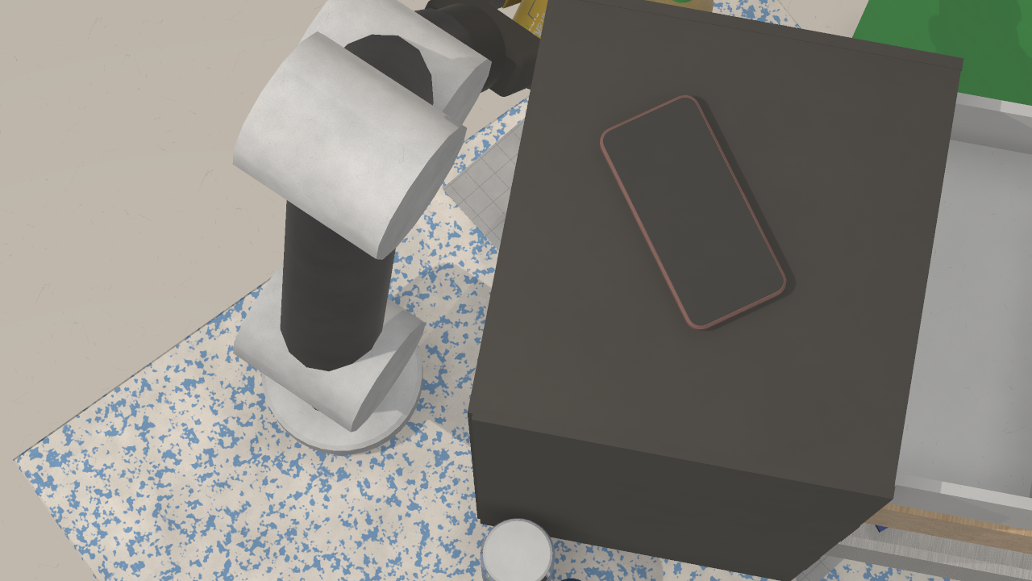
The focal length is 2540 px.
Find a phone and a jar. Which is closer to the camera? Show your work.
Phone: pixel (692, 212), depth ≈ 167.9 cm
Jar: pixel (517, 552), depth ≈ 210.8 cm
Comparison: 167.9 < 210.8
Closer to the camera: phone
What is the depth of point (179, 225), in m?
3.202
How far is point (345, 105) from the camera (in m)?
1.678
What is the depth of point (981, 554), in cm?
212.8
